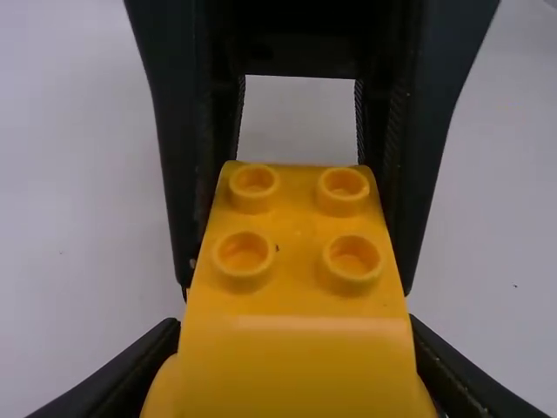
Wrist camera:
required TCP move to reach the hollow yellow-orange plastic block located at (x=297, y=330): Right 0.1 cm, up 3.6 cm, back 3.3 cm
